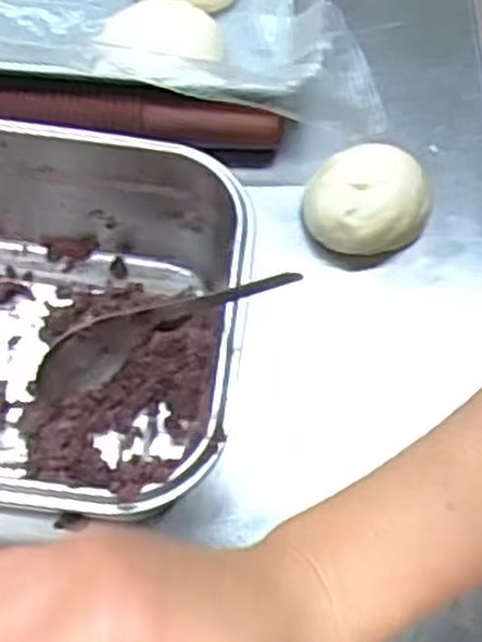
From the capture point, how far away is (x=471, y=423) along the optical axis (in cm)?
30.2

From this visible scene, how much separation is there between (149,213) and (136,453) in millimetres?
136

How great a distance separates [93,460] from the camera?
44.7 centimetres

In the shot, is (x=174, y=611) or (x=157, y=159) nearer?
(x=174, y=611)

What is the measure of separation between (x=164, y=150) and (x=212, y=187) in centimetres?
3.1

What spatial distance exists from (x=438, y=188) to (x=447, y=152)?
0.030 metres

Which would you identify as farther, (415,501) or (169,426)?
(169,426)

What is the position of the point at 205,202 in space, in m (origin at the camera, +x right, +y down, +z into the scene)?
(-0.019, -0.064, 0.470)

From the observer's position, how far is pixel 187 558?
0.825 ft

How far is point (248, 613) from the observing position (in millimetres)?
237

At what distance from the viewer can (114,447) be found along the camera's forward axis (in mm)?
460

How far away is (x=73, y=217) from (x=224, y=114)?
11.5 cm

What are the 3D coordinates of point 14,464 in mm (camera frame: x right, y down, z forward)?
(-121, 77, 456)

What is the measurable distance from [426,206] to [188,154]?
0.154 meters

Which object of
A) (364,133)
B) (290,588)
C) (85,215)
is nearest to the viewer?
(290,588)

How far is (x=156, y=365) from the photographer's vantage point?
46.9 centimetres

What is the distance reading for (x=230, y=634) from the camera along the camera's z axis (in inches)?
9.05

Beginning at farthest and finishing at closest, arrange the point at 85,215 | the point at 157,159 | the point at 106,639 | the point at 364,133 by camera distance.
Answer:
the point at 364,133 > the point at 85,215 > the point at 157,159 > the point at 106,639

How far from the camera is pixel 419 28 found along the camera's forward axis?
0.625 meters

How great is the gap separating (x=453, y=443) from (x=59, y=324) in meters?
0.258

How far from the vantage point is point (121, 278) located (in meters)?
0.515

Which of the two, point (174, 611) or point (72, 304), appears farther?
point (72, 304)

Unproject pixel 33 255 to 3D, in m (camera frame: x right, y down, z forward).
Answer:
(-0.127, -0.040, 0.520)
